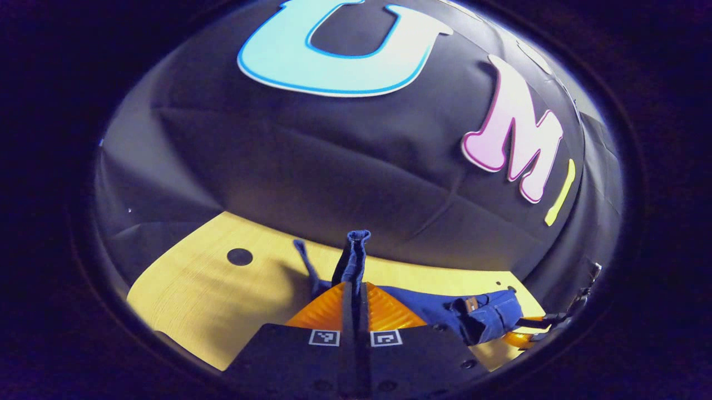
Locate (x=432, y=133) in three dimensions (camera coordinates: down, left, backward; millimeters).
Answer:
(-96, -93, -186)

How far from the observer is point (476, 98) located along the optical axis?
0.15 metres

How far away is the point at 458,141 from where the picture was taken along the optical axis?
18.9cm

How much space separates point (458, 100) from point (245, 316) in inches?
17.14

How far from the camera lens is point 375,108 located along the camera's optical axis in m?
0.17

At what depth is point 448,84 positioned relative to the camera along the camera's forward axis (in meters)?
0.15

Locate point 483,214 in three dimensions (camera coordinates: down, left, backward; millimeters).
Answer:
(22, -232, -261)

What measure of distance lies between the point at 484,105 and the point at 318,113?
0.22 metres

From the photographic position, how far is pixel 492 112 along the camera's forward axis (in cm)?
15.4

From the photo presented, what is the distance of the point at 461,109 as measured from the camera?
0.16 m

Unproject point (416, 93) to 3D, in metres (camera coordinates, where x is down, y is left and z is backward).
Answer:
(-0.146, -0.071, -0.160)

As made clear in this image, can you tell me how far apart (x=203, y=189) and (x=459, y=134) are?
1.528 ft

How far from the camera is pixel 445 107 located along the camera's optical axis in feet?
0.54

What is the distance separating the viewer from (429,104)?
6.50 inches

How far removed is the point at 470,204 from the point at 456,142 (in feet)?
0.41

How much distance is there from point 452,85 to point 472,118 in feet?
0.18

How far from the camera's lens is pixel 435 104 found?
0.17 meters

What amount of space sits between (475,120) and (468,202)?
148mm
